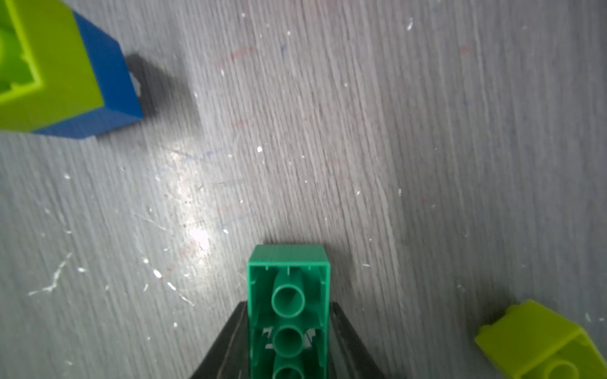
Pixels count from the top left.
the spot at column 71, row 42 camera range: 66 millimeters
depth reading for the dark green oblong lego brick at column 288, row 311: 82 millimeters
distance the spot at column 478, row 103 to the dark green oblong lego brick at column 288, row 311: 119 millimeters
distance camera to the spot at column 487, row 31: 93 millimeters
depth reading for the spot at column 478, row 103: 96 millimeters
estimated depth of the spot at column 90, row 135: 95 millimeters
